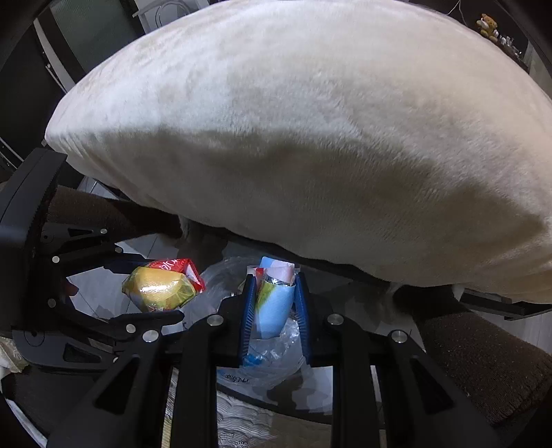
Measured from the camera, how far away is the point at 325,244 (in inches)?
7.46

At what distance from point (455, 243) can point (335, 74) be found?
13.4 centimetres

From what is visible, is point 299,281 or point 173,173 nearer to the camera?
point 299,281

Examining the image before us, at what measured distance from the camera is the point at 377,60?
0.081 meters

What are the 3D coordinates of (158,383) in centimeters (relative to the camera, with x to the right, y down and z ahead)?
(-3.9, 5.3, 5.0)

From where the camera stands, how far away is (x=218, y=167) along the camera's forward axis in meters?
0.139

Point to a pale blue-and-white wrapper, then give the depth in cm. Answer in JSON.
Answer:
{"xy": [274, 300], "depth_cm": 11.0}

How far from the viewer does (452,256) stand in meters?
0.122

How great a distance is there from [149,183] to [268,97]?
17.4 centimetres

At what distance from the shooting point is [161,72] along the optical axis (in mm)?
128

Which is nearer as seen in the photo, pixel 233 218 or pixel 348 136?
pixel 348 136

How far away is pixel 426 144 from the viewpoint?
0.250 ft

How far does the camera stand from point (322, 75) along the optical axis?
0.288ft

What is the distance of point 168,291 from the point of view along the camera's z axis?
0.442ft

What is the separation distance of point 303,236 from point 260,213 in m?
0.045

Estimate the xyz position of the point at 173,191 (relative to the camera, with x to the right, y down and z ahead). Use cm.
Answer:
(-10.5, -3.9, 20.2)

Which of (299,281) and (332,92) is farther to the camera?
(299,281)

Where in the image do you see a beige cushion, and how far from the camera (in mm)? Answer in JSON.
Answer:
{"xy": [311, 138], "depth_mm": 96}

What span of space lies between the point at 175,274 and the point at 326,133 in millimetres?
137
